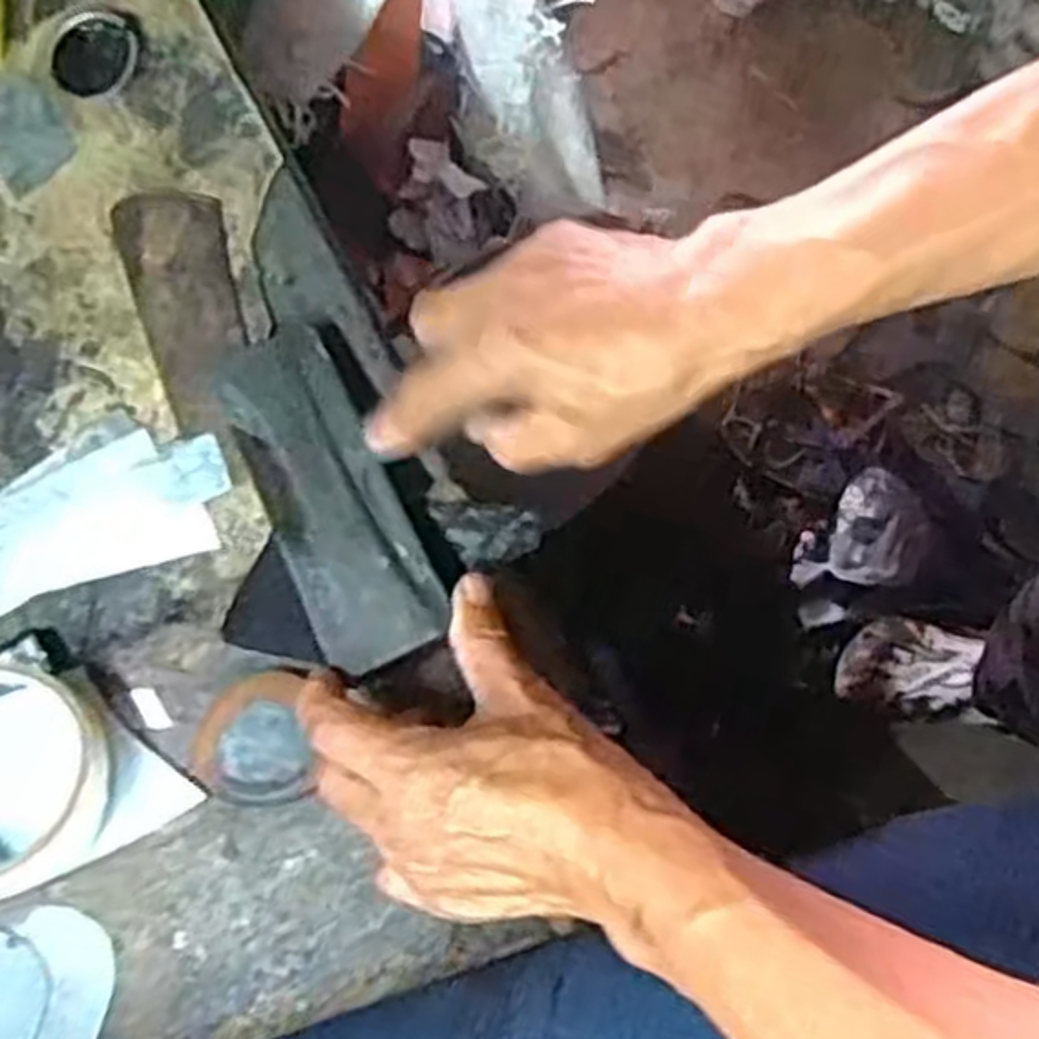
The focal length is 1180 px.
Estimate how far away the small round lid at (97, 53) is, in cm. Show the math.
Endpoints: (50, 50), (144, 50)
Real size: about 4.3 cm
Size in the image = 144 - 50 = 94 px
Depth = focal length * real size / size in the image = 1180 * 4.3 / 94 = 54.0 cm
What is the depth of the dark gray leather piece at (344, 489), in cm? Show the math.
Endpoints: (249, 346), (398, 660)
Real size: about 14.2 cm
Size in the image = sqrt((398 - 249)^2 + (660 - 346)^2) = 348 px
Depth = focal length * real size / size in the image = 1180 * 14.2 / 348 = 48.1 cm
